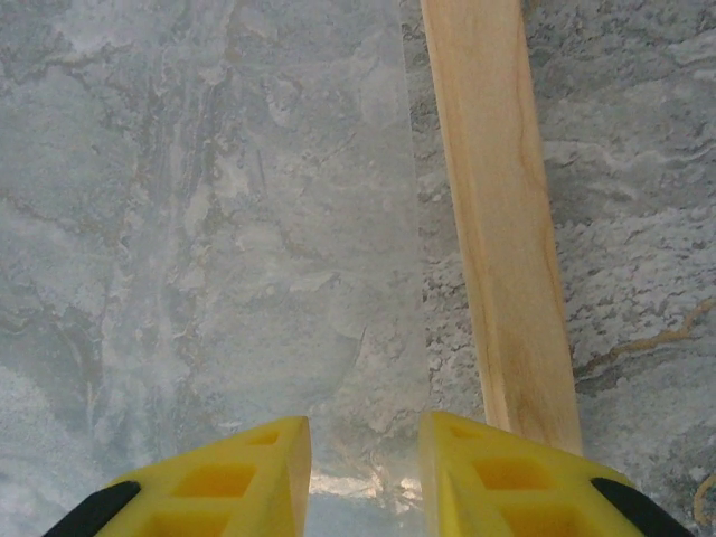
Estimate the true distance between the spot at (191, 432) and the spot at (561, 39).
16 cm.
Can you tell if the spot at (251, 93) is closer to the camera than the spot at (561, 39)? (Y/N)
N.
So how far away from us is the spot at (248, 153) in this picture?
13 cm.
Along the viewing direction, how far away is the spot at (460, 153)?
11 cm.
Give me the depth of the spot at (34, 76).
15 cm.
Tell me the distance from the viewpoint to the spot at (191, 432).
15 cm.
